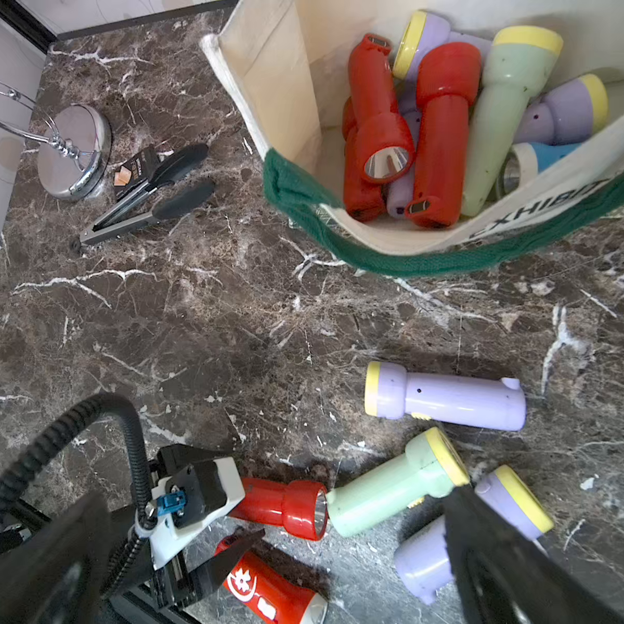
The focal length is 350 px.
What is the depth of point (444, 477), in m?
0.27
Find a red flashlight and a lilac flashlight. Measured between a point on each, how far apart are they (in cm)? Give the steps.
Red flashlight: pixel (383, 161), depth: about 28.3 cm
Lilac flashlight: pixel (470, 401), depth: about 28.1 cm
Difference across the image: about 19.4 cm
Depth difference = 28.3 - 28.1 = 0.2 cm
Total distance = sqrt(difference across the image^2 + depth difference^2) = sqrt(19.4^2 + 0.2^2) = 19.4 cm
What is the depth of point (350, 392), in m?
0.35
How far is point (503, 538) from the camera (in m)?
0.07
